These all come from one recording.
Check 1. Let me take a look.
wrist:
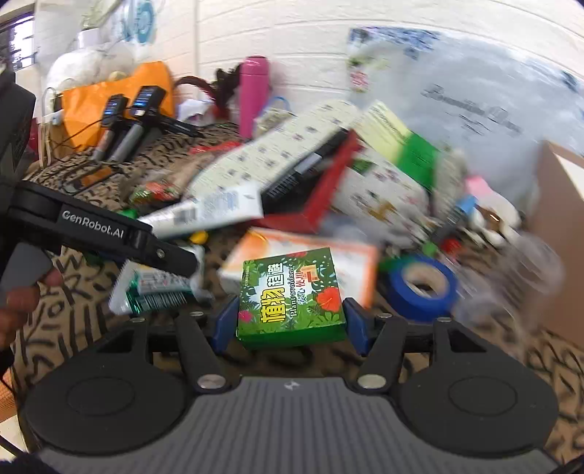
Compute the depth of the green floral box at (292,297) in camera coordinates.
about 0.134 m
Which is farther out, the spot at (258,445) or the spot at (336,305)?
the spot at (336,305)
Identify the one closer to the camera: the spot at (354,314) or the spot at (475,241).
the spot at (354,314)
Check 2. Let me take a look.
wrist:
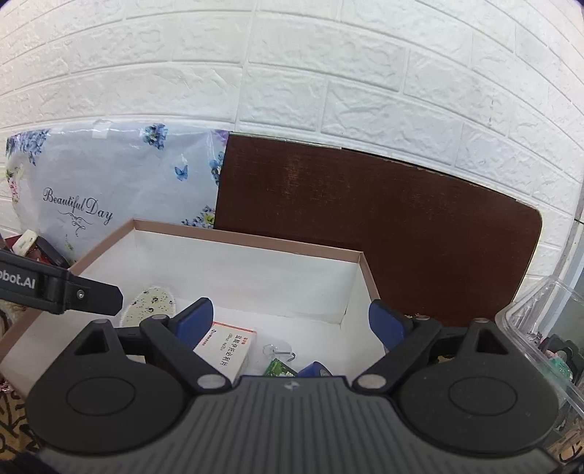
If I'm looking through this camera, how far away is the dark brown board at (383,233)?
about 0.313 m
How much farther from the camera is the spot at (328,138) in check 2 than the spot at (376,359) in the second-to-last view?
0.243 m
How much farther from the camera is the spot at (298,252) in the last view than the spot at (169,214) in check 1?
0.073 m
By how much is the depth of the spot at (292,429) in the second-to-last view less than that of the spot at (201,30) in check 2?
0.208 m
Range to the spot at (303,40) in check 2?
about 0.261 m
